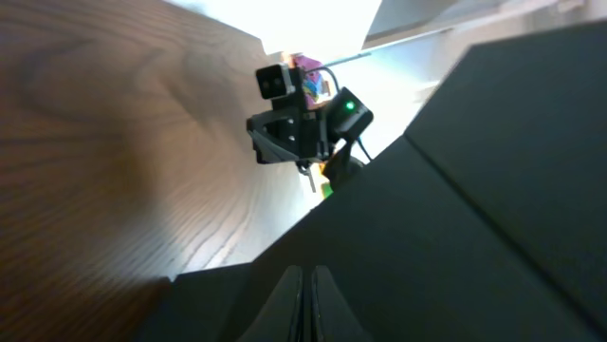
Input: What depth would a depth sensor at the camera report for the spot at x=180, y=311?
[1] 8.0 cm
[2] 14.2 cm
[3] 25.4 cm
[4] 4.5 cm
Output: 3
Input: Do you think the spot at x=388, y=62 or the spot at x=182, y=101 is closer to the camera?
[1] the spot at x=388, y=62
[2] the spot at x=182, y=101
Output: 2
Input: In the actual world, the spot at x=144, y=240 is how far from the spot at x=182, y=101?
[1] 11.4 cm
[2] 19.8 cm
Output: 2
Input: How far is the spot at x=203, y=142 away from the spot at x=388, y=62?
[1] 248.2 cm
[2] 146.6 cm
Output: 1
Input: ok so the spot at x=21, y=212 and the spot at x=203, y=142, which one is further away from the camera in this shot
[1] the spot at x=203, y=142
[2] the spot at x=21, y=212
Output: 1
